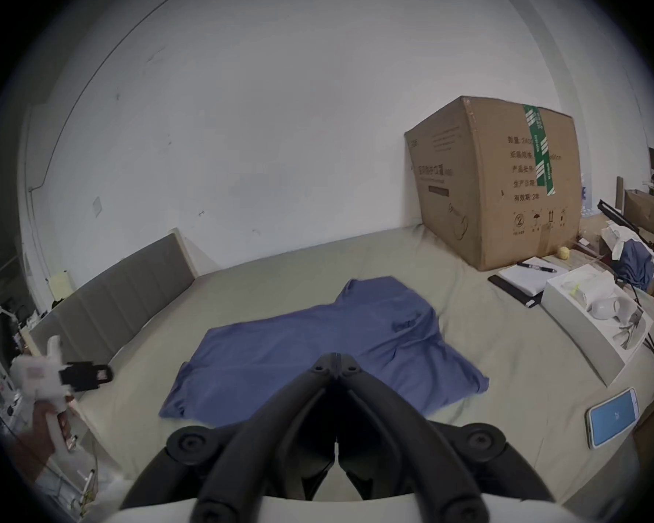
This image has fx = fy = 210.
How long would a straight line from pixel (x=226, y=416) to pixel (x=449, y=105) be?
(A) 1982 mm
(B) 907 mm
B
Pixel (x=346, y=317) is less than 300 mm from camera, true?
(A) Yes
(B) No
B
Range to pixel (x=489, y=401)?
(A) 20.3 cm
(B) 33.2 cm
A
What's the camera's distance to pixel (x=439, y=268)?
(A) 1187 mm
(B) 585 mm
B
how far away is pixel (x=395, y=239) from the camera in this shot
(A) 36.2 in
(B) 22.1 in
A
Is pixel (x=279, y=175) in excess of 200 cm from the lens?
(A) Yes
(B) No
B
